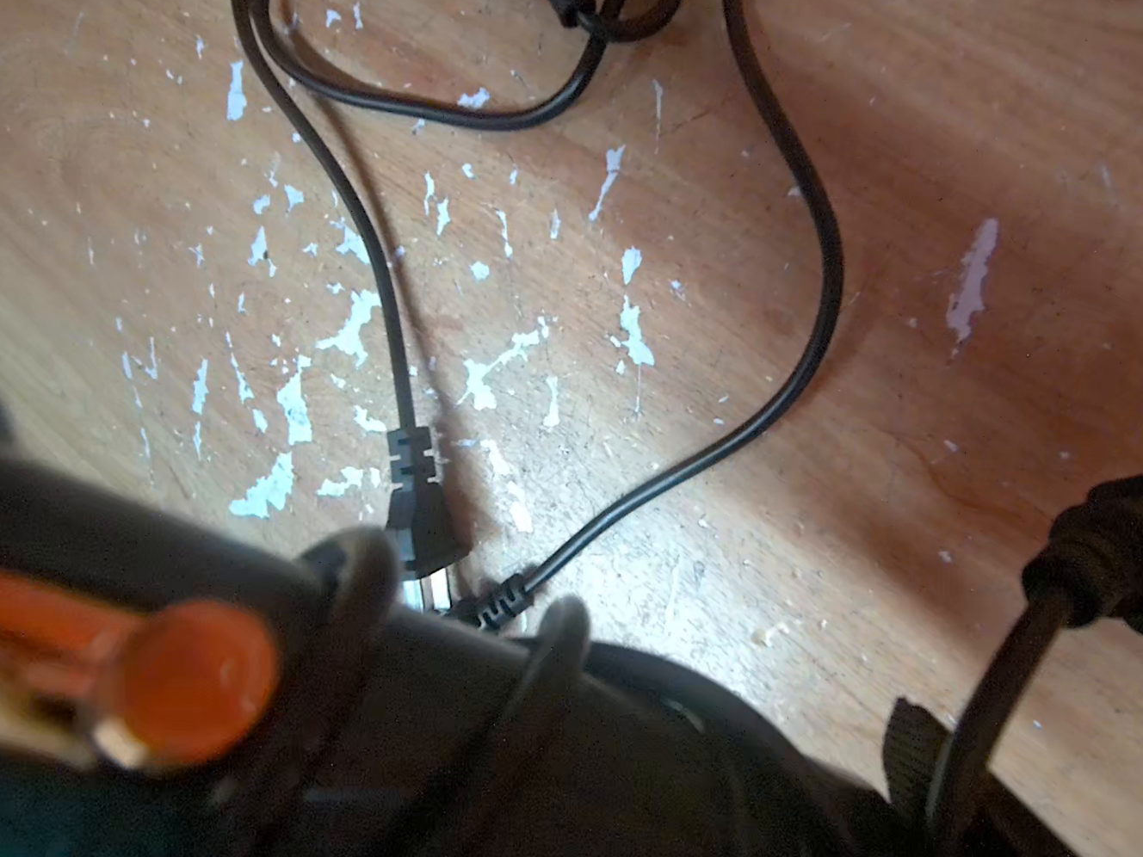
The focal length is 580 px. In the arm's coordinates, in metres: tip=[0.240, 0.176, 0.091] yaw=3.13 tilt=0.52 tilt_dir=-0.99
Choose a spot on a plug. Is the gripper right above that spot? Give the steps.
Plug: at (417, 514)
Spot straight below the gripper: (727, 586)
Error right in the picture ≈ -0.093 m
Error up in the picture ≈ 0.016 m
Picture right, in the arm's axes = (cos(yaw), sin(yaw)) = (cos(3.13), sin(3.13)) = (-1.000, 0.012)
Picture up, in the arm's axes = (-sin(yaw), cos(yaw)) = (-0.012, -1.000)
Move = error right · picture right + error up · picture up = -0.093 · (-1.000, 0.012) + 0.016 · (-0.012, -1.000) = (0.093, -0.017) m
New position = tip + move = (0.240, 0.176) + (0.093, -0.017) = (0.333, 0.159) m
Distance to move = √(0.093² + (-0.017)²) = 0.095 m
Lined up (within 0.02 m)? 0.095 ≥ 0.02, so no
